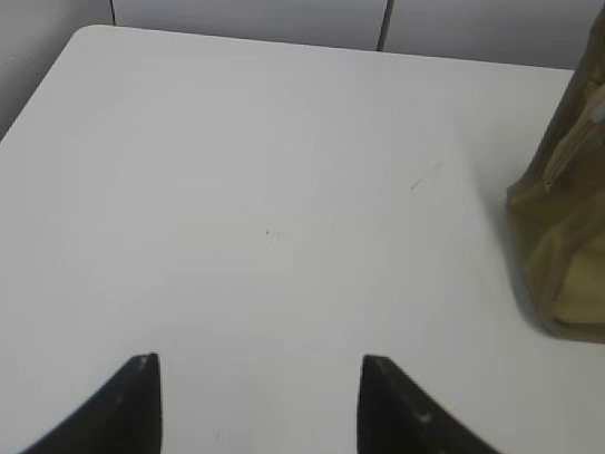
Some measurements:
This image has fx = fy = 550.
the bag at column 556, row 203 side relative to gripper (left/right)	Right.
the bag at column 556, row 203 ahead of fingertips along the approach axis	31.3 cm.
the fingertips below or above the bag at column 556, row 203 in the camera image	Below.
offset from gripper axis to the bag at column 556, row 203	Right: 23.4 cm, then down: 4.8 cm.
